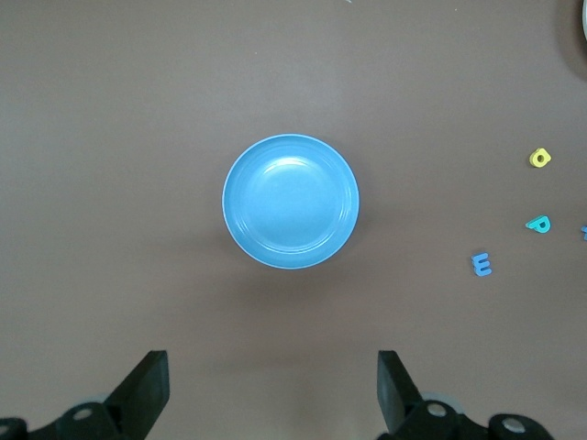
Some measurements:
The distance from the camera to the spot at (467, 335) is fifty-nine centimetres.
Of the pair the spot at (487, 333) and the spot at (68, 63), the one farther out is the spot at (487, 333).
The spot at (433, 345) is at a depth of fifty-nine centimetres.
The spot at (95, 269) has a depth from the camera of fifty-five centimetres.
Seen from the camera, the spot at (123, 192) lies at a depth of fifty-three centimetres.
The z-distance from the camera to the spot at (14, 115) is fifty-one centimetres.
